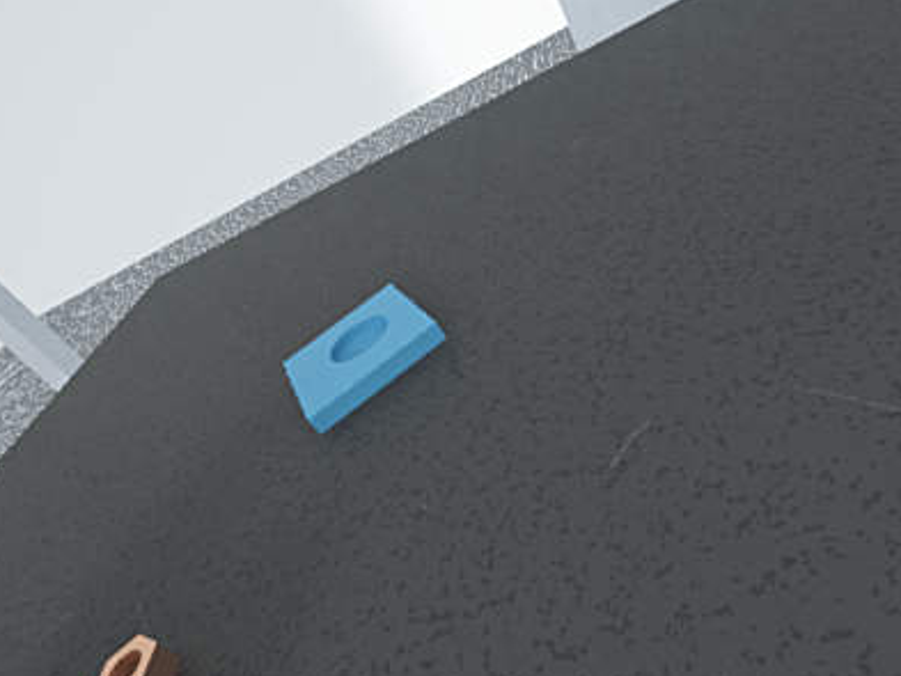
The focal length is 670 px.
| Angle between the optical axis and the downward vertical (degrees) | 62 |
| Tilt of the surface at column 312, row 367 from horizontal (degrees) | 0 |
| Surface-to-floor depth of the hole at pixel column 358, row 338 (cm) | 0.9 |
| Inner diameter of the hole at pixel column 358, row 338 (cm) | 5.0 |
